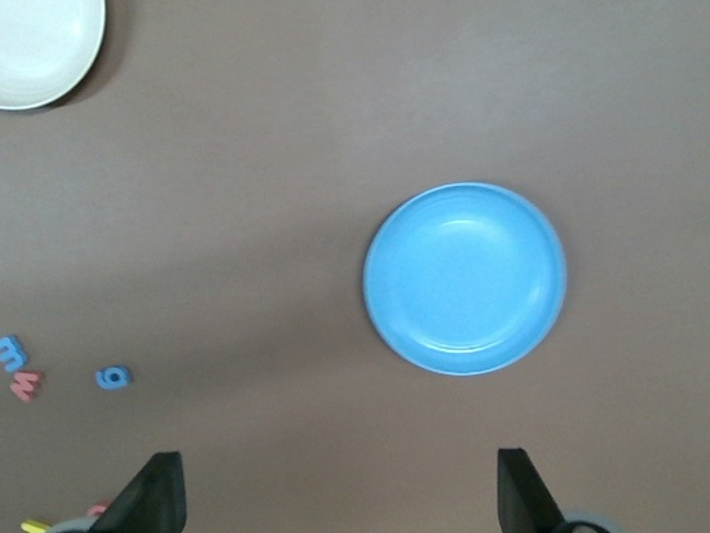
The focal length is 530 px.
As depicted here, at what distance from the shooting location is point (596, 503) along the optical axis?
0.590 metres

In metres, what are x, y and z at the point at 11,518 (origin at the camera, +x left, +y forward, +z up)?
(0.409, 0.649, -0.301)

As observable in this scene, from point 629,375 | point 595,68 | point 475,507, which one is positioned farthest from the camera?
point 475,507

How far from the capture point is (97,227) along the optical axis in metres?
0.568

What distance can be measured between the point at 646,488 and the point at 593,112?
1.373 feet

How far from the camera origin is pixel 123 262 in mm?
573

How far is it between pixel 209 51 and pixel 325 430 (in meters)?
0.414

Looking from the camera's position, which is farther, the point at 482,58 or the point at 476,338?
the point at 476,338

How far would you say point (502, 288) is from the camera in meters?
0.547

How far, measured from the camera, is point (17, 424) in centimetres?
62.3

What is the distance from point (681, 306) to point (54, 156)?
2.193ft

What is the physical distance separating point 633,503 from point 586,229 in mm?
322

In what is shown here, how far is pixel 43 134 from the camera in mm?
552

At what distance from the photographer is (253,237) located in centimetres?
55.8

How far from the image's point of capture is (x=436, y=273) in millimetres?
549

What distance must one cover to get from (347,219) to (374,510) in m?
0.337

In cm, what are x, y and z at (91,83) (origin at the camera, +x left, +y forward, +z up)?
(26.3, 53.8, 18.3)

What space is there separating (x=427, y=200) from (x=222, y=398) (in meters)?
0.313

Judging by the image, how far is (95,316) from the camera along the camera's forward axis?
588 millimetres

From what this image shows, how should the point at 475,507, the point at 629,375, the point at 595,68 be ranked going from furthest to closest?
the point at 475,507
the point at 629,375
the point at 595,68

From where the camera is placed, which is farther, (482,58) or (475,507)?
(475,507)

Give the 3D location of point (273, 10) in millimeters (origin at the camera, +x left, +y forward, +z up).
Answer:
(78, 512, 246)

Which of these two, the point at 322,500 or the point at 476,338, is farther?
the point at 322,500
